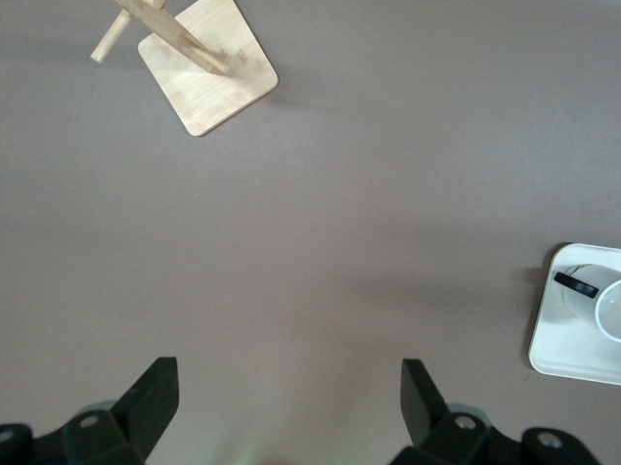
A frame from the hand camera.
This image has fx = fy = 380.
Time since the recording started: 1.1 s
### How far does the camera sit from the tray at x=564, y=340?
Depth: 610 millimeters.

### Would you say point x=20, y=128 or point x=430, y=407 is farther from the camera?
Point x=20, y=128 lies farther out.

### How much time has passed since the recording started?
1.1 seconds

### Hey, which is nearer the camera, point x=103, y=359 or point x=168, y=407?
Pretty sure it's point x=168, y=407.

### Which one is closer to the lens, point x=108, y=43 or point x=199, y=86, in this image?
Point x=108, y=43, it seems.

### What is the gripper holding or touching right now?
The gripper is not holding or touching anything.

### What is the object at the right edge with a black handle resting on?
A white tray

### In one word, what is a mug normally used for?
Drinking

